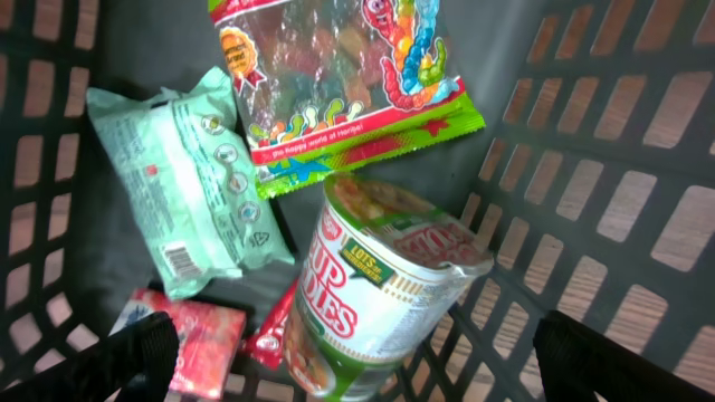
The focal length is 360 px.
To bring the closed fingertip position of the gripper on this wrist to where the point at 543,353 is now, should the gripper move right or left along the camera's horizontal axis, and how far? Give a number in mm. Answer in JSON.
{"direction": "right", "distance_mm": 48}

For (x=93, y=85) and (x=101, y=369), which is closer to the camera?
(x=101, y=369)

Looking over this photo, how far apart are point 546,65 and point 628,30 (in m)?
0.044

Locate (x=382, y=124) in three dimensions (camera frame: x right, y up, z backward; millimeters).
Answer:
(14, 44, -209)

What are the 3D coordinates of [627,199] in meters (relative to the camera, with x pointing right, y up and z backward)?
(0.099, 0.001, -0.133)

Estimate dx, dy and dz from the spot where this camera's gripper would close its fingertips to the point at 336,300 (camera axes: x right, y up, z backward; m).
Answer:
(-0.010, -0.013, -0.076)

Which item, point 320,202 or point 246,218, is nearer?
point 246,218

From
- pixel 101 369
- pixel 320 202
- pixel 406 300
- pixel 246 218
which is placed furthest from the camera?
pixel 320 202

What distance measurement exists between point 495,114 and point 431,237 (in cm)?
9.8

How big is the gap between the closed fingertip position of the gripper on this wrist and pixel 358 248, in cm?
6.5

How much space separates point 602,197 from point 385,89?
11.8cm

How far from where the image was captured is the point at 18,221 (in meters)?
0.181

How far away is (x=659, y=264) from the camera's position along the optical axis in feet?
0.387

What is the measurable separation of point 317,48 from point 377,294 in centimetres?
12.9

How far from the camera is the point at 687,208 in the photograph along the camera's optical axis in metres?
0.114

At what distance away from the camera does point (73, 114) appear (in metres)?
0.191

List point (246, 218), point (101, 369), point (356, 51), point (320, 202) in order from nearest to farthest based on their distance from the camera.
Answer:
1. point (101, 369)
2. point (356, 51)
3. point (246, 218)
4. point (320, 202)

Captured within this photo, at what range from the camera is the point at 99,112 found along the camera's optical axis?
197 millimetres

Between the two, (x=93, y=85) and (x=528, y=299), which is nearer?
(x=528, y=299)

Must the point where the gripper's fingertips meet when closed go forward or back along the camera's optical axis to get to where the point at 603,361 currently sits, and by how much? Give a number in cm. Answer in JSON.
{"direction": "back", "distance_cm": 2.6}

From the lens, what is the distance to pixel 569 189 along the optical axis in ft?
0.522

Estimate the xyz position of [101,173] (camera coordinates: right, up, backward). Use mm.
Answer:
(-160, 17, -222)

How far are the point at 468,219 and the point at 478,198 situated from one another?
0.015 meters

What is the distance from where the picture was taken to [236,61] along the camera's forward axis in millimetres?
187

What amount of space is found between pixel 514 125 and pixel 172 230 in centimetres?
20.5

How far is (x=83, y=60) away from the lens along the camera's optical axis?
0.611 ft

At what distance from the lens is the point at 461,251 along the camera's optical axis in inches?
6.95
